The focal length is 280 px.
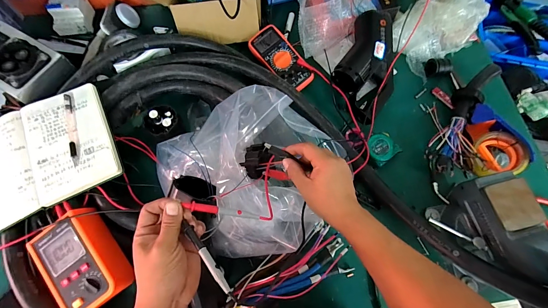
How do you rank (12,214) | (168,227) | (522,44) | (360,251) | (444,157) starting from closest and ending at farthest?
1. (168,227)
2. (360,251)
3. (12,214)
4. (444,157)
5. (522,44)

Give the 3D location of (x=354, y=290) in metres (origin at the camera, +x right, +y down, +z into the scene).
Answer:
(0.149, 0.253, 0.518)

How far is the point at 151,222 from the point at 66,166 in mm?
290

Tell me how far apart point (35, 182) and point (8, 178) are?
0.055 m

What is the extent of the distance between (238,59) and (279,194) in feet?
1.097

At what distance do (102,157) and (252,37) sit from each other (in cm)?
42.5

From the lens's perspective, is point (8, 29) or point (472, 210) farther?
point (8, 29)

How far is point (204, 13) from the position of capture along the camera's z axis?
0.647 metres

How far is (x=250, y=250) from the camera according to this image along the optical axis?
49.6 cm

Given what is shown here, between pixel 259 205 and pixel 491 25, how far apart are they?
0.989m

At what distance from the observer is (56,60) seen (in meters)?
0.564

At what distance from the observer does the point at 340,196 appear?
1.187 feet

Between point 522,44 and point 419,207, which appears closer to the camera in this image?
point 419,207

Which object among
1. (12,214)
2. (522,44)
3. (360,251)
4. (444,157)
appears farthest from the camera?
(522,44)

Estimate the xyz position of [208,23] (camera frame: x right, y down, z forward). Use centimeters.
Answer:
(-15.4, -30.9, 66.0)

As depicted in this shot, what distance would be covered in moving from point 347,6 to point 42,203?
0.739 metres

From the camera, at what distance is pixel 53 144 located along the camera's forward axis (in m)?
0.520

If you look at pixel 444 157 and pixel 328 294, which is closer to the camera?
pixel 328 294

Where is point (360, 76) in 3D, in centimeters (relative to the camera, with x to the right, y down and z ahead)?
(19.1, -17.1, 61.3)

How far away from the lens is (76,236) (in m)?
0.470

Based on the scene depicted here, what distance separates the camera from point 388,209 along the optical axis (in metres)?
0.553

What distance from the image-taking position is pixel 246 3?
64.6 cm

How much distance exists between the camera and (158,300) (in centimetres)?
29.9
